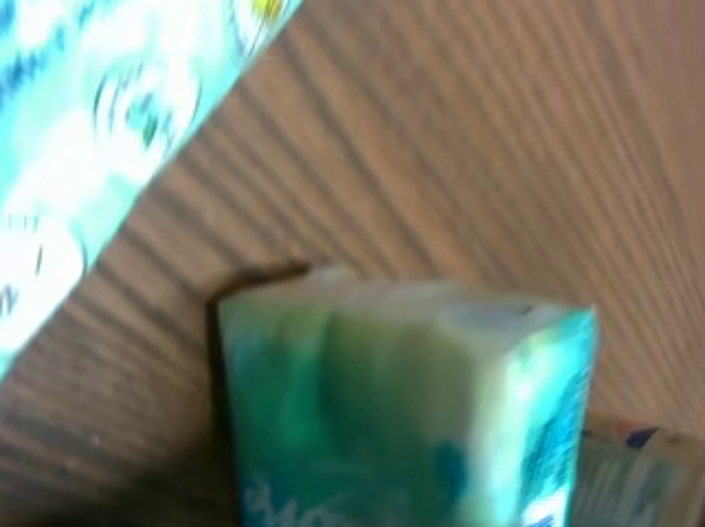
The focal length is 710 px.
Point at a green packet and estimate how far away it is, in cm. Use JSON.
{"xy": [411, 385], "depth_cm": 8.9}
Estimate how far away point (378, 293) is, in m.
0.104
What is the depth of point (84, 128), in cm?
6.3
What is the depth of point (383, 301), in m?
0.099
